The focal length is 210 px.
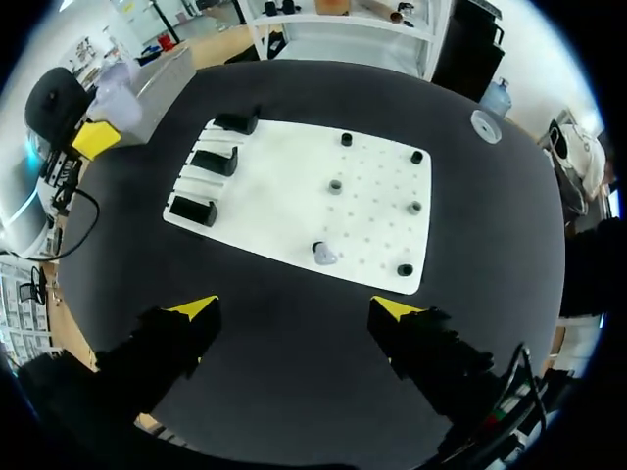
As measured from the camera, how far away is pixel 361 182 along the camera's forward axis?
7.80 inches

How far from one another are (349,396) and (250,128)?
0.310m

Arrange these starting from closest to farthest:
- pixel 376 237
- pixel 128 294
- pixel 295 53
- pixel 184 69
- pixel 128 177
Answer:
pixel 376 237 < pixel 128 294 < pixel 128 177 < pixel 184 69 < pixel 295 53

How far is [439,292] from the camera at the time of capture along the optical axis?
16.4cm

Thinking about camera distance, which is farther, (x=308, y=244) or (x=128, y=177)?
(x=128, y=177)

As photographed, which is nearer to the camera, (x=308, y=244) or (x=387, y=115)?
(x=308, y=244)

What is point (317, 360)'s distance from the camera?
0.539 ft

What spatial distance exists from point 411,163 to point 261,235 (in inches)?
7.03

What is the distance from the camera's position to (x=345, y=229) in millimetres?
188

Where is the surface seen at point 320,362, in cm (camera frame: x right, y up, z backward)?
(1.8, -12.5, -16.3)

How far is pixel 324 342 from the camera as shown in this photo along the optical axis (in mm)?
168

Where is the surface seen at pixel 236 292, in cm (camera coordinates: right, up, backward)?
(-6.3, -6.3, -19.0)

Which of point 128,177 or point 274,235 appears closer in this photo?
point 274,235

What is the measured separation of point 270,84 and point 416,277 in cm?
33.0

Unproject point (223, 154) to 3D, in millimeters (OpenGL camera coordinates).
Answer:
(-95, 91, -231)

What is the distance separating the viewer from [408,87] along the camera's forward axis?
0.778 ft

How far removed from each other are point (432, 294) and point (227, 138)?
29.5 centimetres

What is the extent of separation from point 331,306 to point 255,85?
33.5 cm

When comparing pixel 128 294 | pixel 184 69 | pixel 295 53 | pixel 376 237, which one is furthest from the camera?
pixel 295 53

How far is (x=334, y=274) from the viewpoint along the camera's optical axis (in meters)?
0.180

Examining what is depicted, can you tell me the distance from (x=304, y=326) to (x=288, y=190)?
0.434 feet

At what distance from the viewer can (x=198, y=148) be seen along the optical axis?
241mm

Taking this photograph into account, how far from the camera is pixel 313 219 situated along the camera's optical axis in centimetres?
19.4
